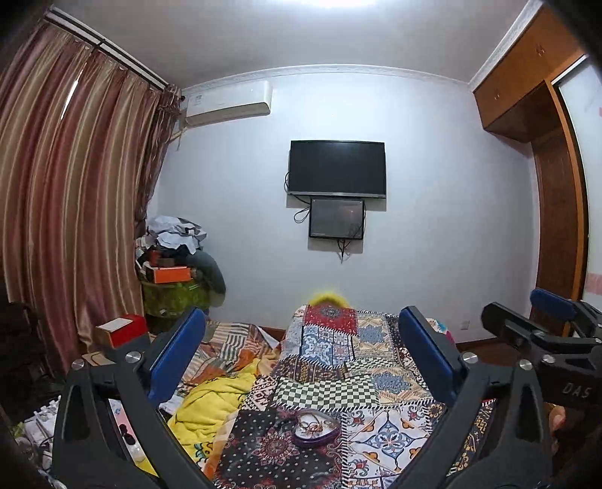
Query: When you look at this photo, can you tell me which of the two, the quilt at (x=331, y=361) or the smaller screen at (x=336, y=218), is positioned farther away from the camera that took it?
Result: the smaller screen
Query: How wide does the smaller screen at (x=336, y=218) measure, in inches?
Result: about 15.3 in
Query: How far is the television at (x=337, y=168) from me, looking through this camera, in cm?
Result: about 163.8 cm
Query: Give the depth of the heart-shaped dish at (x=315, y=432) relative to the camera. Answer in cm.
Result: about 34.9 cm
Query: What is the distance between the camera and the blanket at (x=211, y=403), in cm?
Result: about 46.8 cm
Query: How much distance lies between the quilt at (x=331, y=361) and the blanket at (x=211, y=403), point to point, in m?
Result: about 0.459 m
